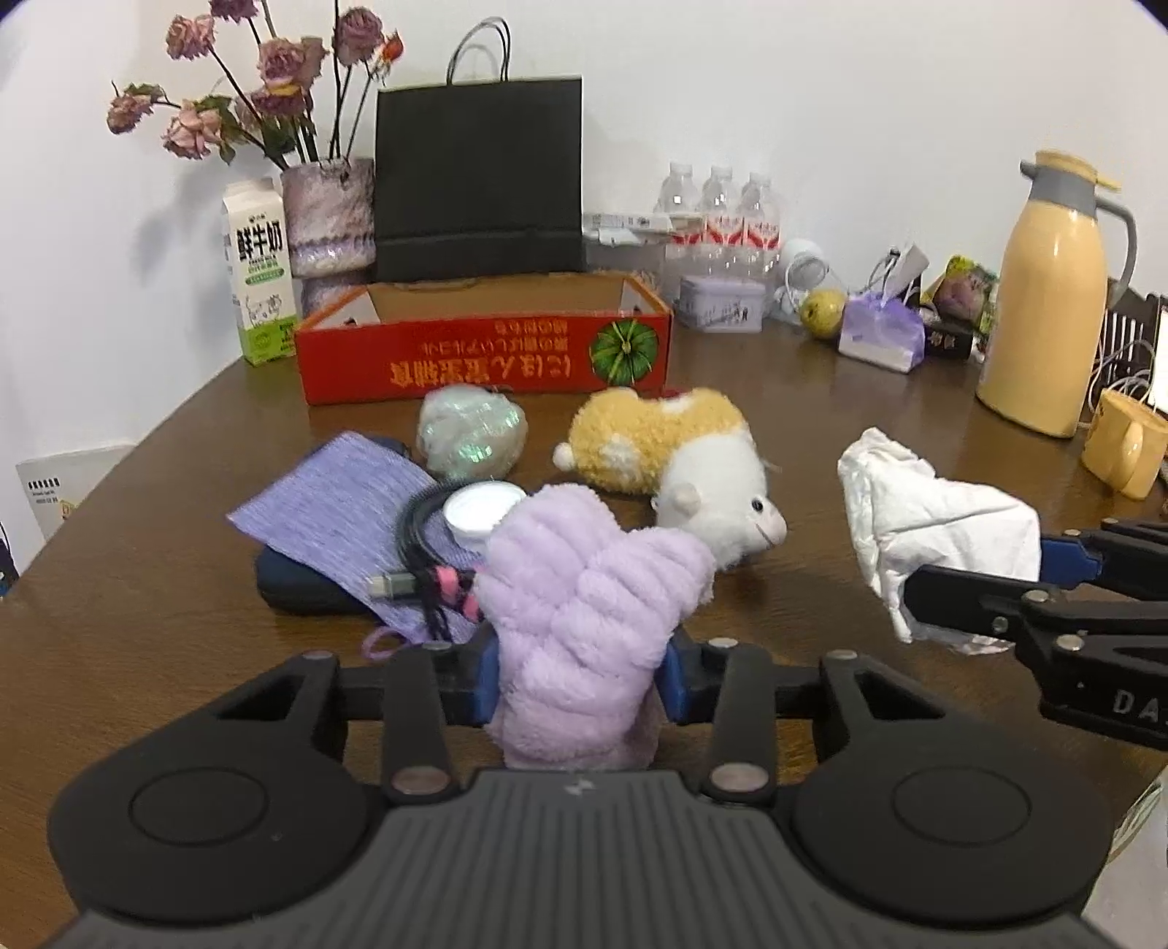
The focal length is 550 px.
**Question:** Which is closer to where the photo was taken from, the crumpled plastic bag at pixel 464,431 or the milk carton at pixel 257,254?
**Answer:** The crumpled plastic bag

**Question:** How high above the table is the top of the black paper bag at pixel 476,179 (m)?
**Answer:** 0.306 metres

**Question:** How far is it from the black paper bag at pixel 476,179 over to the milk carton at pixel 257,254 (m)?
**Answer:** 0.281 metres

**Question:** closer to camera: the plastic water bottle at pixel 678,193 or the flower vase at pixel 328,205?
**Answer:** The flower vase

